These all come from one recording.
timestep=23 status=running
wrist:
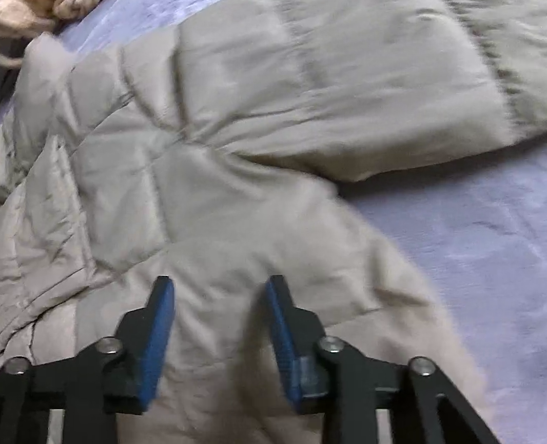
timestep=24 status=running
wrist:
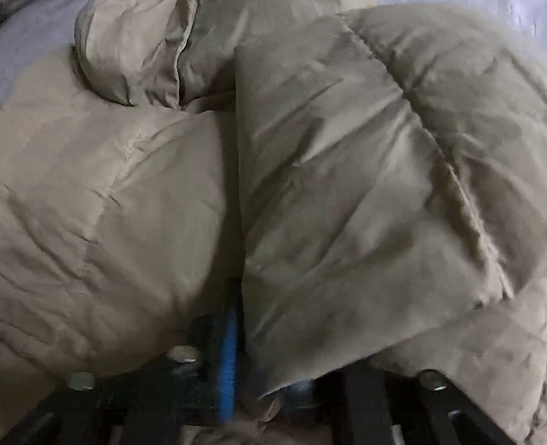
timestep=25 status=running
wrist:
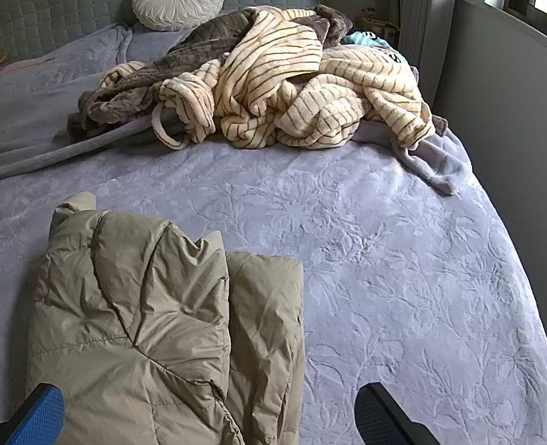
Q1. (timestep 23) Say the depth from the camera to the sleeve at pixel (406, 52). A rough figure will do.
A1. 11 cm from the camera.

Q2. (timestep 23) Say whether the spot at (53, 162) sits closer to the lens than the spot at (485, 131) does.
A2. No.

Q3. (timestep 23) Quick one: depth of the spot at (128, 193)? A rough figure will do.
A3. Roughly 16 cm.

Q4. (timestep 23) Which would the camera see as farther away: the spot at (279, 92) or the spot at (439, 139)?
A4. The spot at (279, 92) sits farther back.

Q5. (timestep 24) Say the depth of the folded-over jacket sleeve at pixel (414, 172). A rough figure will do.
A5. It's about 9 cm away.

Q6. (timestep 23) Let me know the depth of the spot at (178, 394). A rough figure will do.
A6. The depth is 12 cm.

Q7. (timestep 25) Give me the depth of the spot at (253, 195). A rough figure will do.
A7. Looks like 55 cm.

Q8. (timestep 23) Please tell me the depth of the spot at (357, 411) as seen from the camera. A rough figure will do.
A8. It's roughly 6 cm from the lens.

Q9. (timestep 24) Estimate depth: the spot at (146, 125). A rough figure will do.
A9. The depth is 15 cm.

